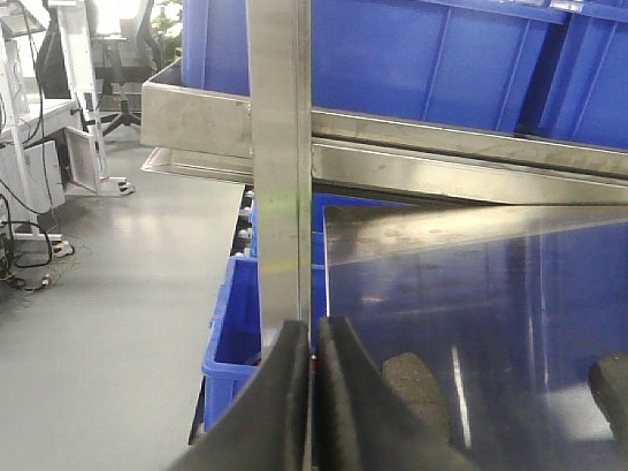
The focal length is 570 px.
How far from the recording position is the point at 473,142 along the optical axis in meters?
0.660

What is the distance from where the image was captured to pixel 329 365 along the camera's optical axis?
0.329 feet

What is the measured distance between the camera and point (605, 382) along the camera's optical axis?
35.7 centimetres

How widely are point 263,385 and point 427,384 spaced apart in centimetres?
27.6

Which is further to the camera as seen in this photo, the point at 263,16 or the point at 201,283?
the point at 201,283

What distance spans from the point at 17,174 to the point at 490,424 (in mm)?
2188

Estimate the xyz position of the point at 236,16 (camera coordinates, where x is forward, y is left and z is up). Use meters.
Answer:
(0.651, 0.090, 0.254)

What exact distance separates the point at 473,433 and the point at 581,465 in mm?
55

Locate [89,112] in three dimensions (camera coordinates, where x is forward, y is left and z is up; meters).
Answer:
(2.649, 1.054, 0.578)

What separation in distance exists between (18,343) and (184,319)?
0.495 meters

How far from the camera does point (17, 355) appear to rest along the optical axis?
1.716 metres

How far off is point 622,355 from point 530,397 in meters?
0.079

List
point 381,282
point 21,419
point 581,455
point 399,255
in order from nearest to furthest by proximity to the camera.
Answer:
point 581,455, point 381,282, point 399,255, point 21,419

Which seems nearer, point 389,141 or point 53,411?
point 389,141

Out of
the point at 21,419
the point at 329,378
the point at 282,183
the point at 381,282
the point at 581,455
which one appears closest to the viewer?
the point at 329,378

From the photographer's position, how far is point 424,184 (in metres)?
0.642

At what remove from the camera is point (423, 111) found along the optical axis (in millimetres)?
739

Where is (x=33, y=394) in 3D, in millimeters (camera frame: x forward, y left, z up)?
(1563, 759, -429)

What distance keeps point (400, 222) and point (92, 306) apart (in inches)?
63.76

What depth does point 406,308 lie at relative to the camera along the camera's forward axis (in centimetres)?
44.1

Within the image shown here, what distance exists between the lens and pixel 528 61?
0.711 metres

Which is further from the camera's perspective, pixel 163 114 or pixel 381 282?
pixel 163 114

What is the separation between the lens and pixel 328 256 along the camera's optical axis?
1.706ft
